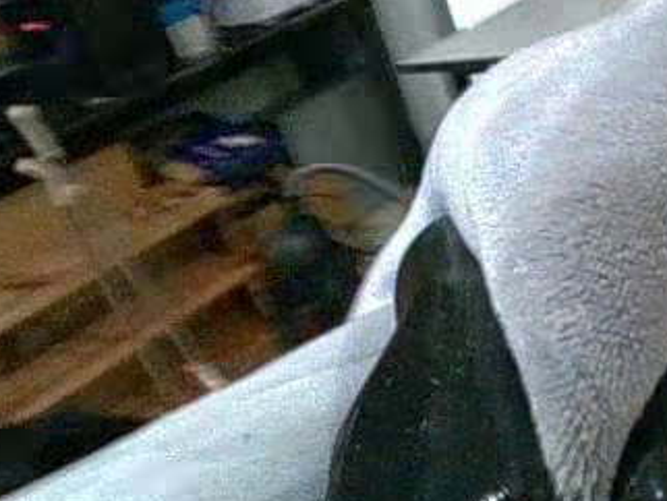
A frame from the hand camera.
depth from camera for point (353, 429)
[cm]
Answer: 6.4 cm
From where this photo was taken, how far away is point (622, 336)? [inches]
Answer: 2.4 in
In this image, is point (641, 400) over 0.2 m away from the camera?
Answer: no
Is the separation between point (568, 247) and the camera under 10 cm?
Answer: yes
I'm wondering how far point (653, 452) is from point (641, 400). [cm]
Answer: 0.4 cm
